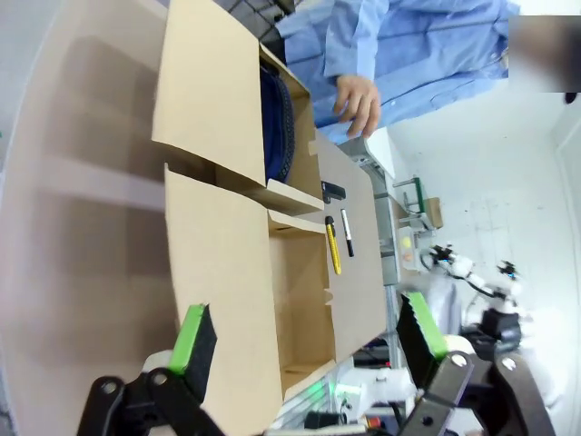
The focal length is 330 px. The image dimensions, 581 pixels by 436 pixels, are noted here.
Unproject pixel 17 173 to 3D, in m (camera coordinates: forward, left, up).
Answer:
(0.214, 0.237, 0.043)

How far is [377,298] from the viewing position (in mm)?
1088

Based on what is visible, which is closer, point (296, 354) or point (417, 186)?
point (296, 354)

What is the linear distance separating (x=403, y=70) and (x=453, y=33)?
166 millimetres

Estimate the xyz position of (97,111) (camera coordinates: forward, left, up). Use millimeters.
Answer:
(294, 205, 118)

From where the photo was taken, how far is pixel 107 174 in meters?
0.302

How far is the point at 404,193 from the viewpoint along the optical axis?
96.27 inches

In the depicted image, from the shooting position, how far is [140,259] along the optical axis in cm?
32.5

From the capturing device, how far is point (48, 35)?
0.771 feet

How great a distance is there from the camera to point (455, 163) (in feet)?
10.254

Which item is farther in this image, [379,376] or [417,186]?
[417,186]

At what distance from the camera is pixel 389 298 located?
82.03 inches

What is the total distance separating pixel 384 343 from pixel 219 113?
223.9 cm

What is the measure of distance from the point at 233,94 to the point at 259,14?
2.122 metres

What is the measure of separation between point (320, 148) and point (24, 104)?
0.710m

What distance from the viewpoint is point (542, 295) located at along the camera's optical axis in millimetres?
2386

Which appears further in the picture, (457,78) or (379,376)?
(379,376)

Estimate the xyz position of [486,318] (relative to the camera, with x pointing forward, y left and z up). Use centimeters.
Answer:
(50.3, -35.2, -17.2)

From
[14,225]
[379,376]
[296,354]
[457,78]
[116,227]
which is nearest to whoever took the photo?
[14,225]

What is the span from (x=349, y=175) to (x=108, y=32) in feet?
2.682

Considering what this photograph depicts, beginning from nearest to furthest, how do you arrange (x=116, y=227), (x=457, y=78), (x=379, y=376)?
1. (x=116, y=227)
2. (x=457, y=78)
3. (x=379, y=376)

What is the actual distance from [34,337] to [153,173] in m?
0.224

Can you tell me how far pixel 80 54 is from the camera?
27.3 cm
